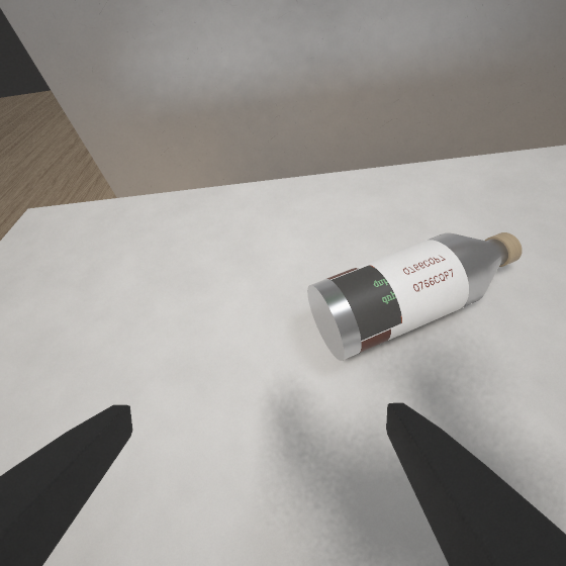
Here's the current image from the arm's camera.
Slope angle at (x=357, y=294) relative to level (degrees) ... 13
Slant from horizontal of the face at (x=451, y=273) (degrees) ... 34
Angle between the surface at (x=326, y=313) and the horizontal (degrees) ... 89
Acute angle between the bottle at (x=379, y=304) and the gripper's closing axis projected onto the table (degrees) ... 21
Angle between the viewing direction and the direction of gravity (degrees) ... 41
